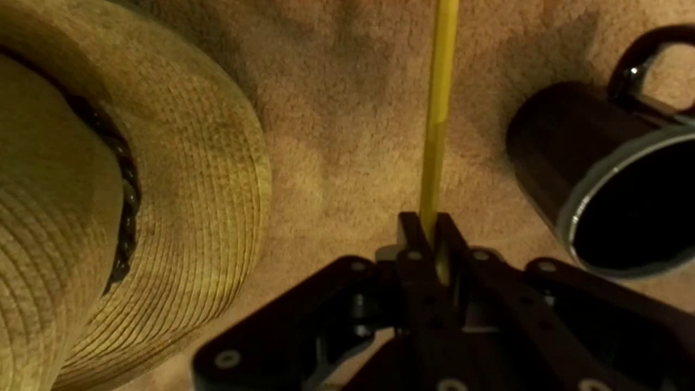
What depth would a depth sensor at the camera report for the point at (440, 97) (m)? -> 0.143 metres
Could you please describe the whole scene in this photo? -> A dark gripper at the bottom of the view is holding a thin yellow stick over a soft, tan surface. A woven hat with a dark braided band is on the left, and a dark mug lies on its side on the right. The lighting is dim and warm.
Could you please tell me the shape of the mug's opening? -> The mug's opening is round.
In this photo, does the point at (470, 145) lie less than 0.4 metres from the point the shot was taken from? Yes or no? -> Yes
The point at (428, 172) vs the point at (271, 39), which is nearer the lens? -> The point at (428, 172)
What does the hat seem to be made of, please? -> Woven straw or a straw-like fiber
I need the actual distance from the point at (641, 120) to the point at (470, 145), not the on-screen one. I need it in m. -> 0.088 metres
